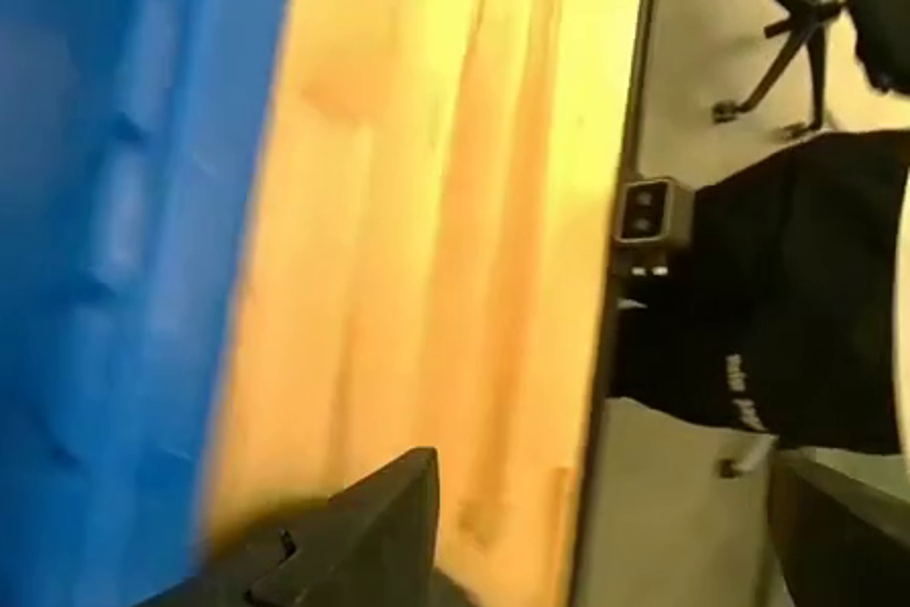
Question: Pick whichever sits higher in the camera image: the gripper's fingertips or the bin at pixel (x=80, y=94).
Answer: the bin at pixel (x=80, y=94)

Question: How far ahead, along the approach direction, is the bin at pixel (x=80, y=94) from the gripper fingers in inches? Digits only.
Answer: 7.6

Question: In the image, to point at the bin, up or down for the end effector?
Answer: up

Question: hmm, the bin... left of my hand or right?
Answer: left

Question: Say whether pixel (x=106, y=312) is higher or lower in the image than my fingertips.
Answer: higher

